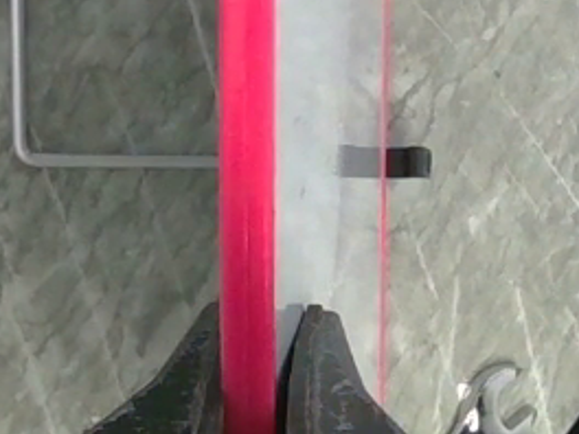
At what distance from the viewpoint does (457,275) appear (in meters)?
0.449

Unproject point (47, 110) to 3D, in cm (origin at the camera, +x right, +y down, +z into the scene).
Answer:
(-8.6, -3.8, 34.1)

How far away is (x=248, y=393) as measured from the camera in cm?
10.1

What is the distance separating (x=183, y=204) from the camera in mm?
372

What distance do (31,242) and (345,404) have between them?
0.850 ft

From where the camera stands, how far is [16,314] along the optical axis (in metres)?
0.340

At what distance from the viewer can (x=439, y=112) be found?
438 mm

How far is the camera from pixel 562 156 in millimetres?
482

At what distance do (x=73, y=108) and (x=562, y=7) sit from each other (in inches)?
10.28

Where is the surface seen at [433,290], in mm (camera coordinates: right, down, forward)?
(67, 34, 442)

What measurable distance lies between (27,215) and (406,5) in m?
0.193

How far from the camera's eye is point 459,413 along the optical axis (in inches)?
17.89

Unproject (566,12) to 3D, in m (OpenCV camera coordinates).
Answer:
(0.141, -0.104, 0.477)

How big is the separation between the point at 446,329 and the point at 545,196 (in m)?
0.089

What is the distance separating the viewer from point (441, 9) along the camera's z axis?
0.435 m

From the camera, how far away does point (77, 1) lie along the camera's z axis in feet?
1.130
